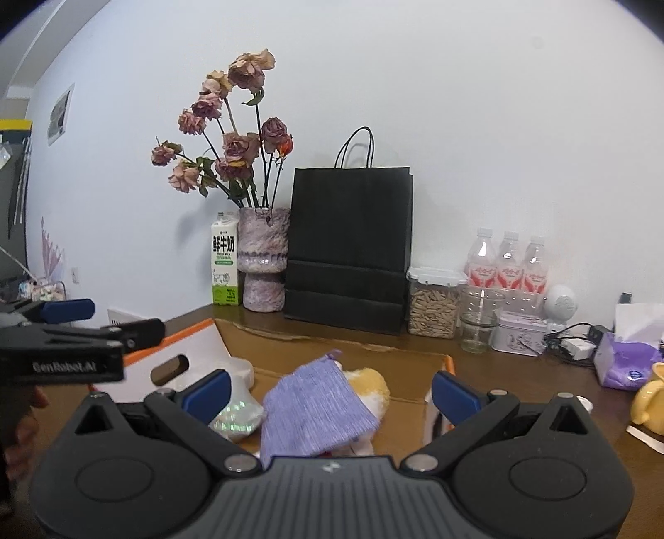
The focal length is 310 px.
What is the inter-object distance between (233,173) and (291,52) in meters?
0.44

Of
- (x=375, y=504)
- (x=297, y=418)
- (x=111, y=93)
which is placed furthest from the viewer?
(x=111, y=93)

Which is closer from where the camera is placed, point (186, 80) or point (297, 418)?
point (297, 418)

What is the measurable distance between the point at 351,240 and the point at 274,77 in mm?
534

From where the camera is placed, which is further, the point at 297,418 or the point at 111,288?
the point at 111,288

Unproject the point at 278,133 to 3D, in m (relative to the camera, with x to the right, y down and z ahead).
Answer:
(-0.107, -0.323, 0.531)

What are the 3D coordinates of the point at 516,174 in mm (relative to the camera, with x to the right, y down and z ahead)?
(403, -277, 553)

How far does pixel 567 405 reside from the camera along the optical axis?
70 mm

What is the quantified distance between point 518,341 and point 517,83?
58.6 cm

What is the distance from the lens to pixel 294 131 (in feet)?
2.29

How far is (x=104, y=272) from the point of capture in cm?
110.0

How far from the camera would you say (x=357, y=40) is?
58.1 centimetres

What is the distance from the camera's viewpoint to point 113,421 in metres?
0.06

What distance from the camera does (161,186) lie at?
0.89 meters

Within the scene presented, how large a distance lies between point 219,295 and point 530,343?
723 mm

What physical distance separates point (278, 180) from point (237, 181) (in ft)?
0.41

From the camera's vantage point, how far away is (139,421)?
0.07 meters

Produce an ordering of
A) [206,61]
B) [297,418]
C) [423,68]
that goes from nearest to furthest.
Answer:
[297,418] < [423,68] < [206,61]

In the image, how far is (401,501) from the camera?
0.04 m

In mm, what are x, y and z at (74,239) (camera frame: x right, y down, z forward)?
(-1349, -315, 1168)

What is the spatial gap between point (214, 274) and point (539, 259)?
0.77 metres

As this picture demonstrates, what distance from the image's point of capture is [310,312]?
0.66 metres

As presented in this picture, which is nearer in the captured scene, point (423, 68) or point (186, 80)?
point (423, 68)
